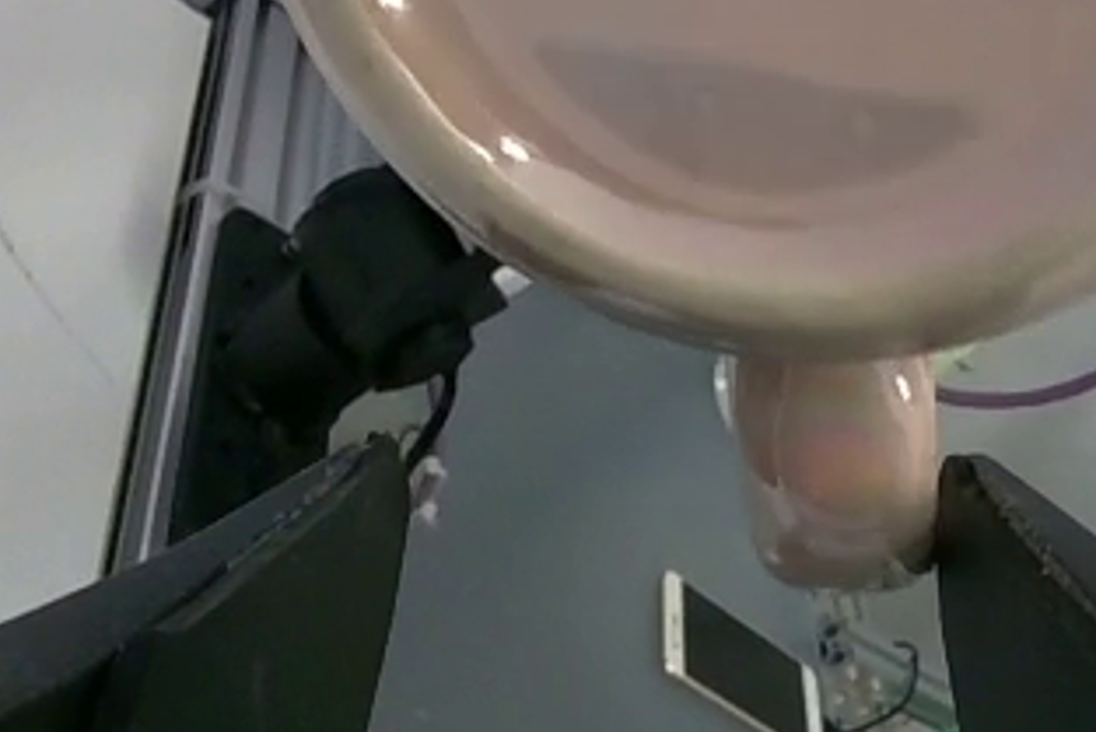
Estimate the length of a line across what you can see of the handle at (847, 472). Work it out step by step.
Physical span ≈ 1.8 cm
Edge pixels: (747, 472), (940, 472)
Span in the image = 940 - 747 = 193 px
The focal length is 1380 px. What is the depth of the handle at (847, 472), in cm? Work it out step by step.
Distance from the camera = focal length * physical span / span in the image = 1380 * 1.8 / 193 = 12.9 cm
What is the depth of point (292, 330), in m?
0.605
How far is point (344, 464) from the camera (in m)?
0.136
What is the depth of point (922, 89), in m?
0.101
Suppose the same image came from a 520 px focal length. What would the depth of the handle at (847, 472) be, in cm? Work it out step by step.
Distance from the camera = focal length * physical span / span in the image = 520 * 1.8 / 193 = 4.8 cm
